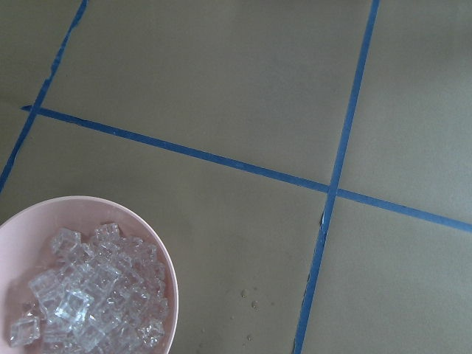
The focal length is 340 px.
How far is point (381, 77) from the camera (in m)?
0.46
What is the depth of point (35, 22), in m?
0.48
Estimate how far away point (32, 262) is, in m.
0.37
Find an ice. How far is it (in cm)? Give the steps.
Position in the image: (25, 330)
Edges: (10, 332), (39, 330)
Size in the image = sqrt((39 - 10)**2 + (332 - 330)**2) = 29 px
True size ~ 2.9 cm
Depth = focal length * true size / size in the image = 340 * 2.9 / 29 = 34.0 cm
